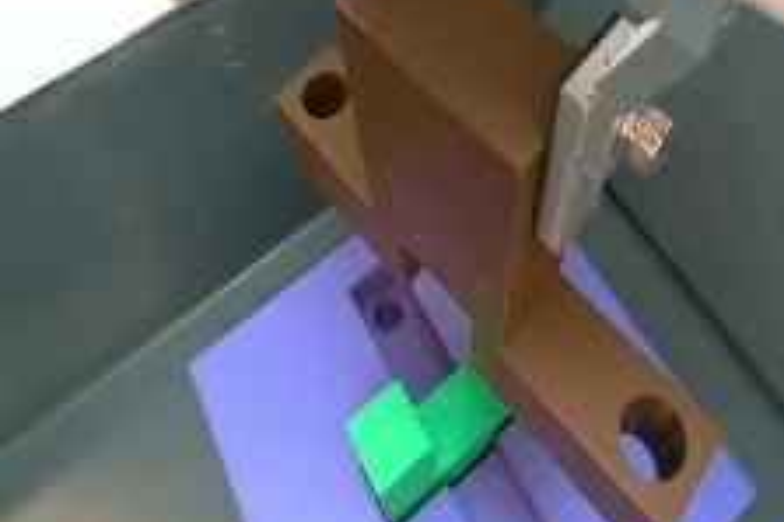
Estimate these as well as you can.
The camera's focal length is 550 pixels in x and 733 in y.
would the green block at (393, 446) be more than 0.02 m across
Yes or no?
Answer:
yes
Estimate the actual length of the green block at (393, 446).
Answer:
Estimated 0.056 m.
